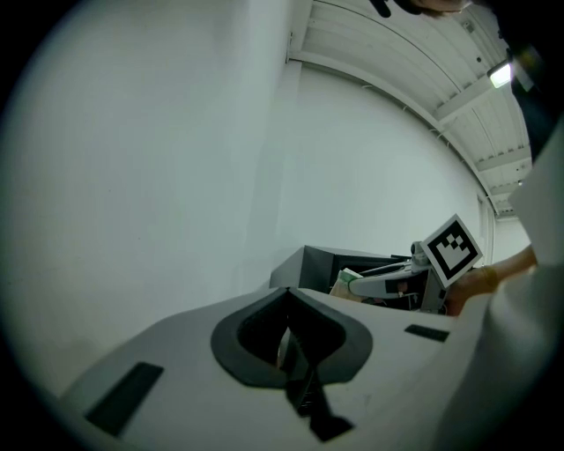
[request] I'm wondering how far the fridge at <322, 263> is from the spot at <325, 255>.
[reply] about 4.4 centimetres
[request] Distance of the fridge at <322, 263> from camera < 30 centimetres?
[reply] no
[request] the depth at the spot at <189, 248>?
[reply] about 25.3 centimetres
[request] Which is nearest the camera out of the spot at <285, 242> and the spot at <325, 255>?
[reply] the spot at <325, 255>
